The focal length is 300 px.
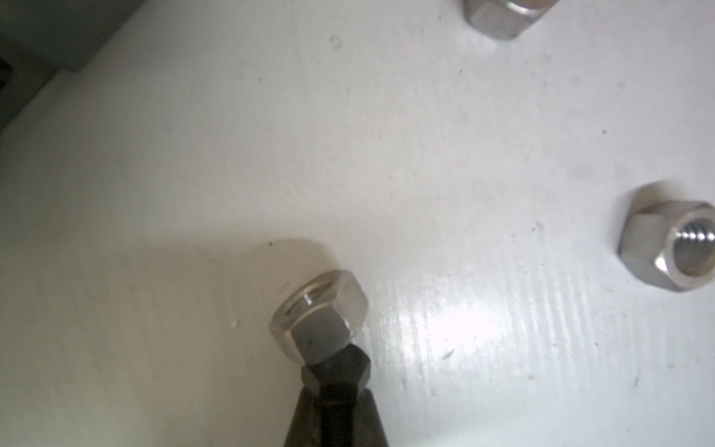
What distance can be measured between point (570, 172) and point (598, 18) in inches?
1.62

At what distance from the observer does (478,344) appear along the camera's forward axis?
9.8cm

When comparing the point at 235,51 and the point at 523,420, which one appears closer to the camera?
the point at 235,51

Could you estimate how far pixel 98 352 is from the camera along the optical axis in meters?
0.082

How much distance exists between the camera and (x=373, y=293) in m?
0.092

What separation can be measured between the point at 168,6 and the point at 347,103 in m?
0.052

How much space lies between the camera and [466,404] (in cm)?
9.9

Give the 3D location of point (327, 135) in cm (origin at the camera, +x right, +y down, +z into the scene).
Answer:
(-0.9, -2.3, 8.5)

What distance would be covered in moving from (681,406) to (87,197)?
202 millimetres

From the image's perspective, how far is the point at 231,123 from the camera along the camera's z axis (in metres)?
0.082

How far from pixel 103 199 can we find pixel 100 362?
45 millimetres

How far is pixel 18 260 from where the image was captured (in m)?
0.077

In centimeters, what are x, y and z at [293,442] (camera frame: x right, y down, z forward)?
(-1.5, 4.9, 6.9)

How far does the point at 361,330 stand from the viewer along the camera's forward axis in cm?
9.3

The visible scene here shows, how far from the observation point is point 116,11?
6.9 cm

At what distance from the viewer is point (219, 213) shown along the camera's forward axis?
0.273 ft

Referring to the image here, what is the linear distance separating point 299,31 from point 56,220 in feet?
0.269

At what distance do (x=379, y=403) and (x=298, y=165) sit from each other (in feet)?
0.243

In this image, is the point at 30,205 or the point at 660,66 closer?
the point at 30,205

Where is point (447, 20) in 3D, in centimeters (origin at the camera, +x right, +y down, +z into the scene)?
(2.4, -5.2, 8.7)
